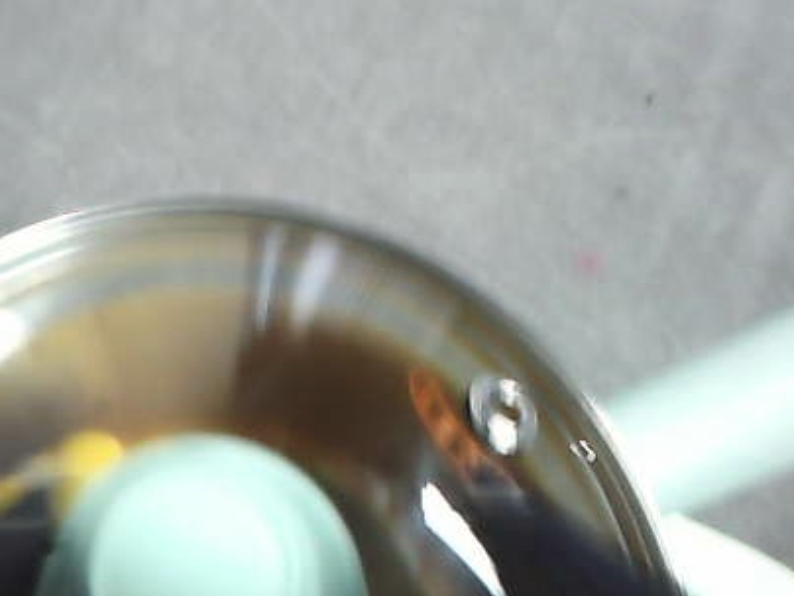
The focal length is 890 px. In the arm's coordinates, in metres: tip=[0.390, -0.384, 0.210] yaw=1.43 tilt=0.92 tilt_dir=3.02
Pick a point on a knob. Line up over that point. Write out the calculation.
Knob: pixel (203, 589)
Spot straight below the gripper: (273, 498)
Error right in the image ≈ -0.008 m
Error up in the image ≈ -0.014 m
Image right, in the arm's axes = (cos(yaw), sin(yaw)) = (cos(1.43), sin(1.43)) = (0.140, 0.990)
Image up, in the arm's axes = (-sin(yaw), cos(yaw)) = (-0.990, 0.140)
Move = error right · image right + error up · image up = -0.008 · (0.140, 0.990) + (-0.014) · (-0.990, 0.140) = (0.013, -0.010) m
Target = tip + move = (0.390, -0.384) + (0.013, -0.010) = (0.403, -0.394) m
Distance to move = √(0.013² + (-0.010)²) = 0.016 m
Lined up before moving (within 0.02 m)? 0.016 < 0.02, so yes
